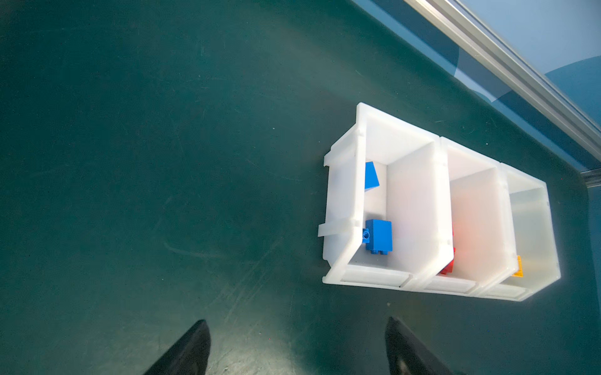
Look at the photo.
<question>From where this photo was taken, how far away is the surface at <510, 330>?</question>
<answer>36.4 cm</answer>
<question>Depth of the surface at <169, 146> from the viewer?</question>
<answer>22.2 cm</answer>
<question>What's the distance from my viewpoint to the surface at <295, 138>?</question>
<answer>27.7 cm</answer>
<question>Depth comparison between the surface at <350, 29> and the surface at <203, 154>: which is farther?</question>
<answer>The surface at <350, 29></answer>
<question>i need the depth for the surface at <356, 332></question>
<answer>26.1 cm</answer>
